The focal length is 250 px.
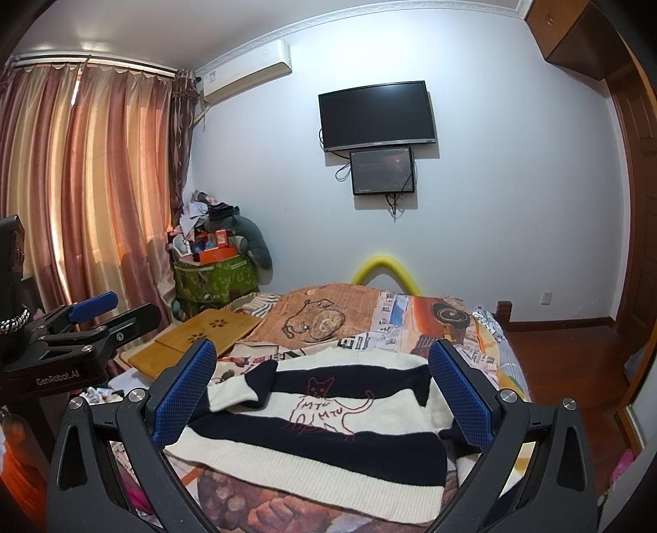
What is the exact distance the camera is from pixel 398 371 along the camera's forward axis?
0.482 m

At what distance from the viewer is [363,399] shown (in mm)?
429

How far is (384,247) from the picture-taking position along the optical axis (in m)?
1.644

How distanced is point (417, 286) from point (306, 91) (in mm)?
1607

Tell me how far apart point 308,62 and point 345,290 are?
5.598ft

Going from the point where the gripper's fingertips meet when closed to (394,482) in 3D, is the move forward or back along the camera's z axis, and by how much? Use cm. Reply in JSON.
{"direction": "forward", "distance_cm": 9.8}

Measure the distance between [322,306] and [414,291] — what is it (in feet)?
3.002

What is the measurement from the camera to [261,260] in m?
1.918

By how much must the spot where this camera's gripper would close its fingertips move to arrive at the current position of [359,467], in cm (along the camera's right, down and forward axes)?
(4.8, 21.6, 12.6)

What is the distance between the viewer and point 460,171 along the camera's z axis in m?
1.323

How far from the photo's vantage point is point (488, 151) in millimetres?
1209

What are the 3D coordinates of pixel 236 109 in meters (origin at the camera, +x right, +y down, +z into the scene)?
(-0.720, -1.382, 1.745)

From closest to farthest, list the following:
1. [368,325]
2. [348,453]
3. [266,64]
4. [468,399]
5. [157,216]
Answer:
[468,399], [348,453], [368,325], [266,64], [157,216]

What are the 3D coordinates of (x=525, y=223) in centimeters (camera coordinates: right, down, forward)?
(133.0, -32.1, 123.3)

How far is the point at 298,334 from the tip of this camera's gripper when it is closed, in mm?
734

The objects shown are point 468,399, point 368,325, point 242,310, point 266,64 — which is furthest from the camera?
point 266,64

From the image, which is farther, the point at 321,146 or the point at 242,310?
the point at 321,146

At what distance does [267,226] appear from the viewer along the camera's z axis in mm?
1924

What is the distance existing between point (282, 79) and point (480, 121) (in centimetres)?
146.7

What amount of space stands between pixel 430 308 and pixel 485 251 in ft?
3.035

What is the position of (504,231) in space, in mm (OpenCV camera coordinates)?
(1178, -265, 1311)

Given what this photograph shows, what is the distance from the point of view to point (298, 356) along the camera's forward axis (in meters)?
0.627

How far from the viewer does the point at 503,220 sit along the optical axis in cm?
129.5

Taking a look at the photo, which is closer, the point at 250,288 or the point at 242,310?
the point at 242,310

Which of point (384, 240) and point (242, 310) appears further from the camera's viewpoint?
point (384, 240)

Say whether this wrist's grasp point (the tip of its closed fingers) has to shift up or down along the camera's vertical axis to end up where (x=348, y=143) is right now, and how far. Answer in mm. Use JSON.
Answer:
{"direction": "up", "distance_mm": 855}

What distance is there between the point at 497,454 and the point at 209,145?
2.483m
